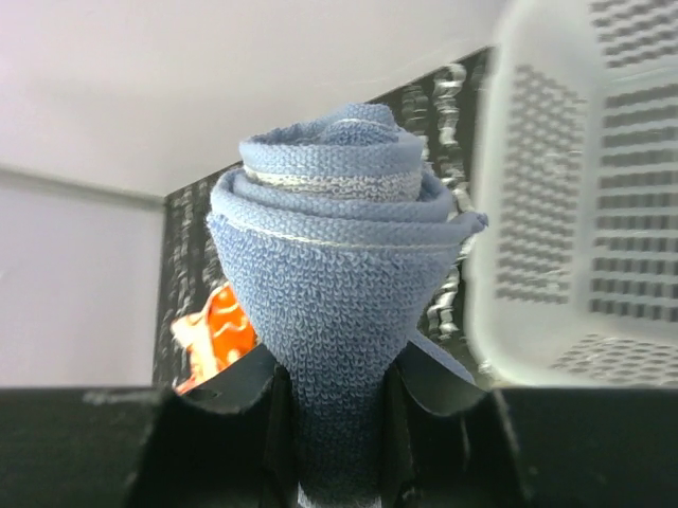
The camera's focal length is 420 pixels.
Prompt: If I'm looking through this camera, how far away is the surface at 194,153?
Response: 71.0 cm.

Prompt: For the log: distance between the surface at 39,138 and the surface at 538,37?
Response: 71.6 cm or so.

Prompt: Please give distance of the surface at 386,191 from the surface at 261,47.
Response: Around 39.1 cm.

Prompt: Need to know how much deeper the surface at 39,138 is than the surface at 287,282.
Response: Approximately 55.9 cm.

